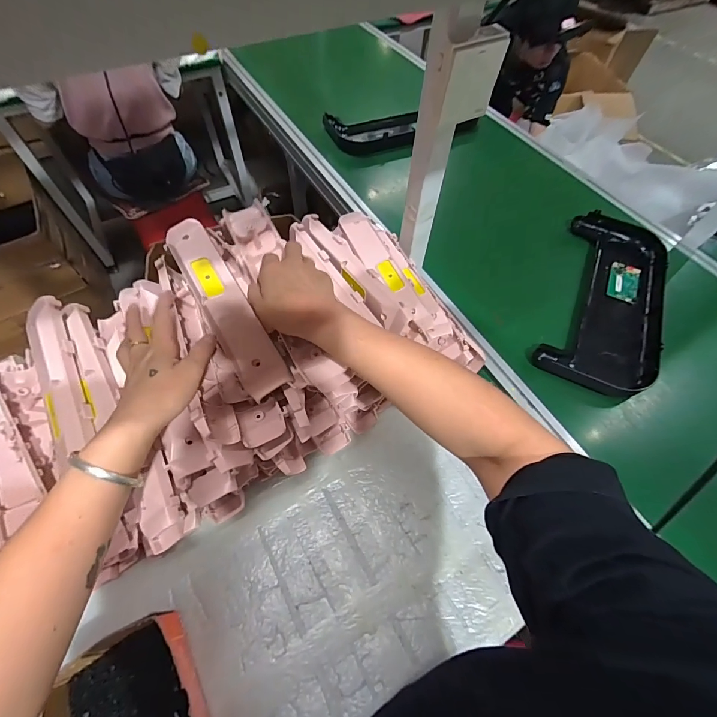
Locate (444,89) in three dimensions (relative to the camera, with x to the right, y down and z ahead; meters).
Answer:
(0.099, -0.311, 0.409)

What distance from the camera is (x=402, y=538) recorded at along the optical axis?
1.740 feet

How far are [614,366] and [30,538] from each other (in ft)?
2.797

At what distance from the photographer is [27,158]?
1332 mm

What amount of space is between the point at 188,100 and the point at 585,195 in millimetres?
1992

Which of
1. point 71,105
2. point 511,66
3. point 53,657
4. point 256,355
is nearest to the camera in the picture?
point 53,657

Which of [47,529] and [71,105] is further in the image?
[71,105]

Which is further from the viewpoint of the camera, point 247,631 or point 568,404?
point 568,404

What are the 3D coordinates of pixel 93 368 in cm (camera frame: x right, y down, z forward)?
(-31.3, 1.2, 42.0)

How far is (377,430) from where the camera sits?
1.962 ft

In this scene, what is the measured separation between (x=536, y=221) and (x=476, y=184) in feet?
0.840

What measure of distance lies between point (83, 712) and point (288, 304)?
525 millimetres

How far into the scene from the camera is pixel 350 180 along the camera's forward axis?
110.2 centimetres

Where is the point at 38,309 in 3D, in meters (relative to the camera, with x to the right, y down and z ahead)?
(-0.393, -0.060, 0.435)

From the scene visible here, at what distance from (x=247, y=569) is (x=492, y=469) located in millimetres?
399

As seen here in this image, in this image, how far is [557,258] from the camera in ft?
3.083

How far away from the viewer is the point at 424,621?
0.479 m

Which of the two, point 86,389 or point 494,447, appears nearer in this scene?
point 494,447

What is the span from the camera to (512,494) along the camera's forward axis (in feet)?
0.811

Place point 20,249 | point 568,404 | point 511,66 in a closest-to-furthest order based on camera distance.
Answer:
point 568,404 < point 20,249 < point 511,66

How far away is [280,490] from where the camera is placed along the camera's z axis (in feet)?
1.838

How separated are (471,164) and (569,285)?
567 millimetres

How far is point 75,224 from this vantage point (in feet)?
5.060
